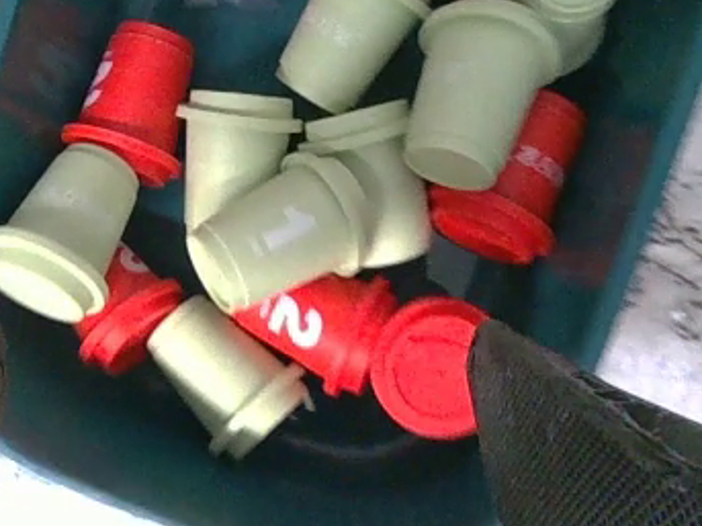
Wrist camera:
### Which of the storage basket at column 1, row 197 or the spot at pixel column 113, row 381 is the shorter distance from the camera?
That would be the storage basket at column 1, row 197.

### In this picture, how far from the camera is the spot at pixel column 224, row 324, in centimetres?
Its depth is about 23.6 cm.

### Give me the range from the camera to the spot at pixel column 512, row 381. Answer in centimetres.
Close to 12.9 cm.

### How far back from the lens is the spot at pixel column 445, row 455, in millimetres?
241 mm or so.

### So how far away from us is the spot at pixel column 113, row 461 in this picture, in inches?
It's about 8.2 in away.

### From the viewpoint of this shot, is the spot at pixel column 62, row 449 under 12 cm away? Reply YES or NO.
NO

